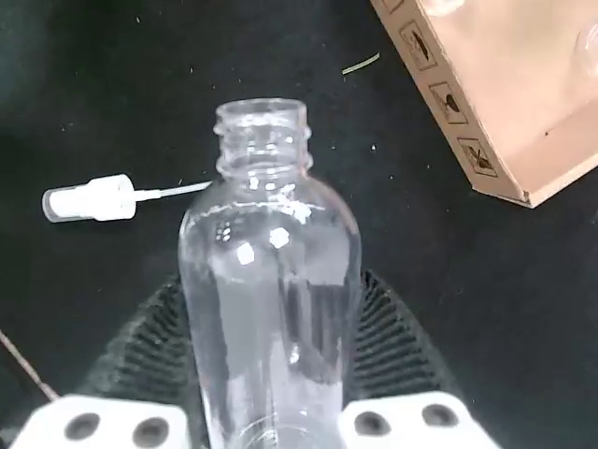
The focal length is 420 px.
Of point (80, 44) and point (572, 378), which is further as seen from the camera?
point (572, 378)

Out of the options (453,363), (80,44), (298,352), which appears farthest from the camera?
(453,363)

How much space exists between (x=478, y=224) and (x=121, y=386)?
21.7 centimetres

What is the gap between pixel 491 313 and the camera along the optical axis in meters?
0.265

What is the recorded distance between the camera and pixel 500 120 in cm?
23.9

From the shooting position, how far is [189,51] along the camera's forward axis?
0.730 feet

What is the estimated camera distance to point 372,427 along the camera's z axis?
95mm

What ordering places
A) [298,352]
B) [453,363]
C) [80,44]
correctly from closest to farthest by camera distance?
[298,352] → [80,44] → [453,363]

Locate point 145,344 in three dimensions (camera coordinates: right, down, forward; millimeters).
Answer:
(-40, 34, 116)

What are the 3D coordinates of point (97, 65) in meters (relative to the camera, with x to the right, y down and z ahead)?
(-0.101, -0.079, 0.221)

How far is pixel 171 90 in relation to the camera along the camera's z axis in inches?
8.87

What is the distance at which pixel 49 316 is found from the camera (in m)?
0.244

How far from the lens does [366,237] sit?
24.8 cm

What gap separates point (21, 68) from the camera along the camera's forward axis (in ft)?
0.716

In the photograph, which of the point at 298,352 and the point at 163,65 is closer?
the point at 298,352

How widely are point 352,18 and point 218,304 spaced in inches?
6.83

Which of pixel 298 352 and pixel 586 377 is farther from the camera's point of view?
pixel 586 377

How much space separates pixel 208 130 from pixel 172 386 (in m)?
0.153

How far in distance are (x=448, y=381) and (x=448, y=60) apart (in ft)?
0.460

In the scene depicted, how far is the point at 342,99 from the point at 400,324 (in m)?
0.146

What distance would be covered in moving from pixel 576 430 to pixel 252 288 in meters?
0.294

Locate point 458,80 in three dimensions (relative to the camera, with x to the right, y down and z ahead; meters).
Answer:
(0.073, -0.062, 0.190)

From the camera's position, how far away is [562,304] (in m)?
0.270
